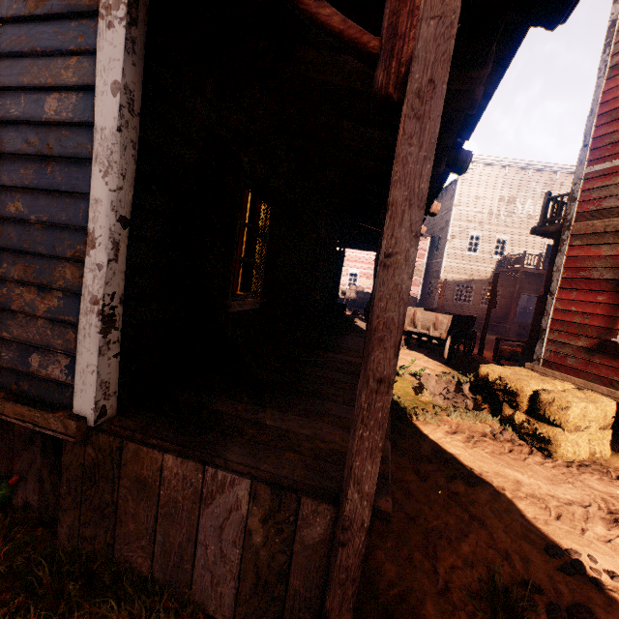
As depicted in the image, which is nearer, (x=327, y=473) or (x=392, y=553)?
(x=327, y=473)

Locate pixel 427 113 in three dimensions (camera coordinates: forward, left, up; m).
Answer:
(1.32, -0.50, 0.83)

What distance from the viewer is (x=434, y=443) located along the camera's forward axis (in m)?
4.66

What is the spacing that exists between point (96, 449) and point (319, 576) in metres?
1.64

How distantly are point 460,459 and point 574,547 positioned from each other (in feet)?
4.63

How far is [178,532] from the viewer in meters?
1.97

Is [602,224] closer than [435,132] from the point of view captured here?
No

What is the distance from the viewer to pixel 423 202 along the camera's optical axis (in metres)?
1.35

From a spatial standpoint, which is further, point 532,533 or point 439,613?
point 532,533

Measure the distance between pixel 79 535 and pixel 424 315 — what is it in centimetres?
1010

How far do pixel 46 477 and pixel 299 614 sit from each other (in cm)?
211

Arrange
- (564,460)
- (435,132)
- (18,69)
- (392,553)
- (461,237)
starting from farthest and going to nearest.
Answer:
(461,237) → (564,460) → (392,553) → (18,69) → (435,132)

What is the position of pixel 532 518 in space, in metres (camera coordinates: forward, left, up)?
(3.33, -2.40, -2.25)

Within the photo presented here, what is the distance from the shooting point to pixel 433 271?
2609 cm

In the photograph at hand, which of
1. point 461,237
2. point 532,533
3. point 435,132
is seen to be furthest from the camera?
point 461,237

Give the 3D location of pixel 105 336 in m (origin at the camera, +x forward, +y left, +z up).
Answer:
(2.05, 1.35, -0.18)

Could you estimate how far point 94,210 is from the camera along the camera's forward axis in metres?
1.95

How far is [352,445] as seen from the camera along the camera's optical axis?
1.55 meters

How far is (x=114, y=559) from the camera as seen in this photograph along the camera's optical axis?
211cm

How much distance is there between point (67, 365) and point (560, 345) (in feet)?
25.7

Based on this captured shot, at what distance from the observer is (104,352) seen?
2062mm

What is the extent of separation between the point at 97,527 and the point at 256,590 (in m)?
1.19

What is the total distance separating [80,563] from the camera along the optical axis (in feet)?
7.10
